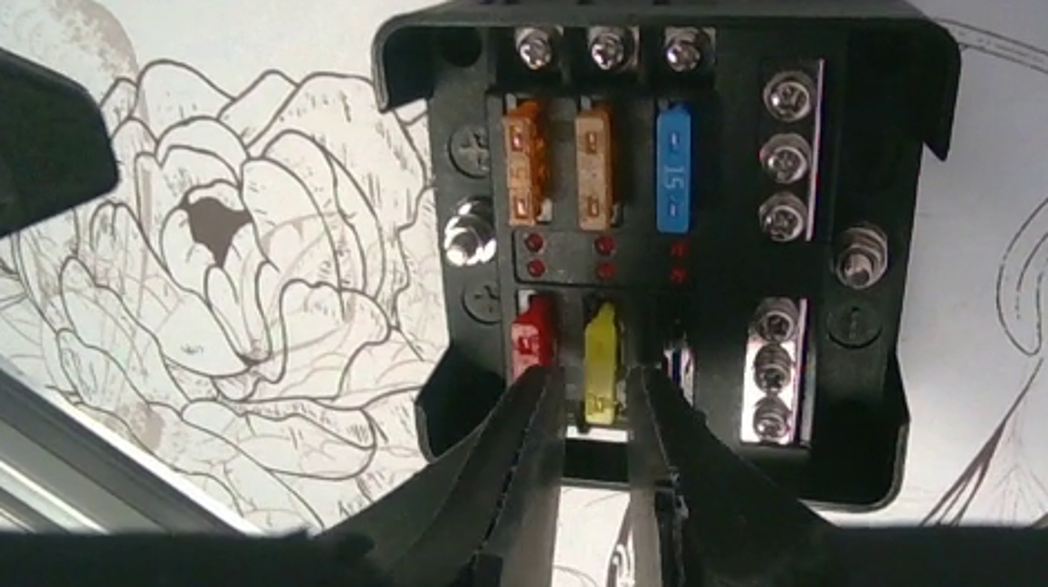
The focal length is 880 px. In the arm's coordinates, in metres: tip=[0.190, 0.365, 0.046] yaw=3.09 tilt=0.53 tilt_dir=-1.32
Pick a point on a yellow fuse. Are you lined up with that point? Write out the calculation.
Yellow fuse: at (604, 333)
Where the gripper would land: (583, 367)
Offset right in the image ≈ 0.004 m
Offset up in the image ≈ 0.006 m
Image right, in the arm's axes = (cos(yaw), sin(yaw)) = (cos(3.09), sin(3.09)) = (-0.999, 0.052)
Image up, in the arm's axes = (-sin(yaw), cos(yaw)) = (-0.052, -0.999)
Move = offset right × image right + offset up × image up = 0.004 × (-0.999, 0.052) + 0.006 × (-0.052, -0.999) = (-0.004, -0.006) m
Goal = tip + move = (0.190, 0.365) + (-0.004, -0.006) = (0.186, 0.359) m
Distance to move = √((-0.004)² + (-0.006)²) = 0.007 m
Lined up (within 0.02 m)? 0.007 < 0.02, so yes
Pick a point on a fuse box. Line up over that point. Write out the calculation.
Fuse box: at (678, 177)
Where the gripper would land: (583, 367)
Offset right in the image ≈ 0.015 m
Offset up in the image ≈ 0.036 m
Image right, in the arm's axes = (cos(yaw), sin(yaw)) = (cos(3.09), sin(3.09)) = (-0.999, 0.052)
Image up, in the arm's axes = (-sin(yaw), cos(yaw)) = (-0.052, -0.999)
Move = offset right × image right + offset up × image up = 0.015 × (-0.999, 0.052) + 0.036 × (-0.052, -0.999) = (-0.017, -0.035) m
Goal = tip + move = (0.190, 0.365) + (-0.017, -0.035) = (0.173, 0.330) m
Distance to move = √((-0.017)² + (-0.035)²) = 0.039 m
Lined up before moving (within 0.02 m)? 0.039 ≥ 0.02, so no
